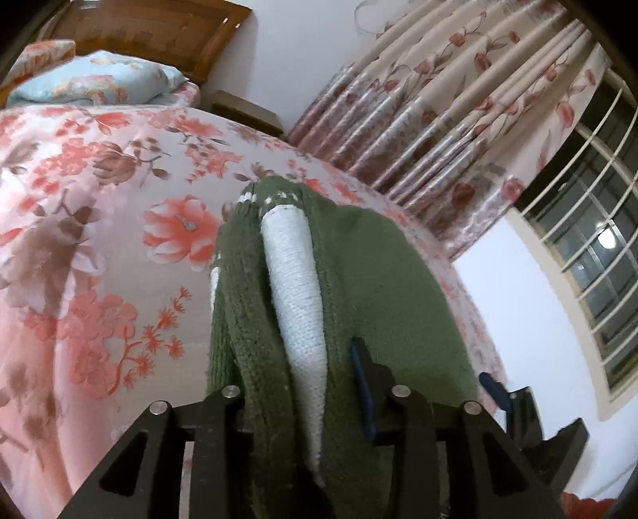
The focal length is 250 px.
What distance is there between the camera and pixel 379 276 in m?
0.169

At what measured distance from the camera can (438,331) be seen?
0.164m

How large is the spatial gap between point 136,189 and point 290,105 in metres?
1.682

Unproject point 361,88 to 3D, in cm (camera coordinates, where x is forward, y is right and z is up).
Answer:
(98.6, 25.2, 100.4)

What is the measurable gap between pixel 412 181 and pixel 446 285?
38.3cm

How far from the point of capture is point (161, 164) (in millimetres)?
191

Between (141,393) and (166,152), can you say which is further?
(166,152)

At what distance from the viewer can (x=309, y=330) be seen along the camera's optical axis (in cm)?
10.2

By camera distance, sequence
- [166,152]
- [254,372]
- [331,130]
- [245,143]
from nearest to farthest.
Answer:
[254,372]
[166,152]
[245,143]
[331,130]

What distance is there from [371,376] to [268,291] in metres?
0.059

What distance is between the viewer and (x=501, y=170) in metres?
0.554

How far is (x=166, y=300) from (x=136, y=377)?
53 millimetres

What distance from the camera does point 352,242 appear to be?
18.1 cm

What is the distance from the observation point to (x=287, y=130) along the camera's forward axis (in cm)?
155.5

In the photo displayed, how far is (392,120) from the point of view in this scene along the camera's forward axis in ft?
2.627

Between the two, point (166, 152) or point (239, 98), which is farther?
point (239, 98)

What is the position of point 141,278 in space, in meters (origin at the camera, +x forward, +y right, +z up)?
(0.127, -0.108, 0.000)

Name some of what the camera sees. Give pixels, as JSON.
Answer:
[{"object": "pink floral quilt", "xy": [100, 240]}, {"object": "white ribbed band", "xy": [295, 288]}]
